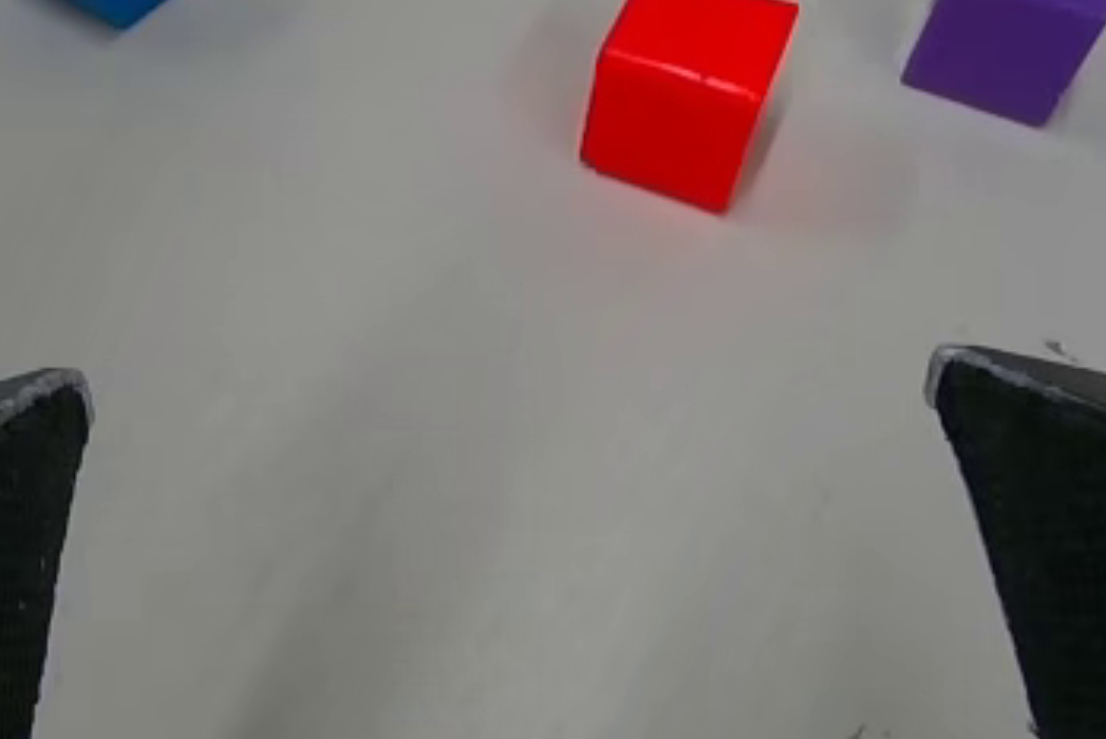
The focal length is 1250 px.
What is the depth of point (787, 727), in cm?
16.3
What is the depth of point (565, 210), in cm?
22.3
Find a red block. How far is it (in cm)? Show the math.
Position in the image: (692, 55)
Opposite edges: (604, 54), (759, 110)
Apparent size = √((759 - 604)² + (110 - 54)²) = 165 px
True size ≈ 2.7 cm
Depth = focal length × true size / apparent size = 1250 × 2.7 / 165 = 20.5 cm
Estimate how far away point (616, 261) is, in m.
0.216
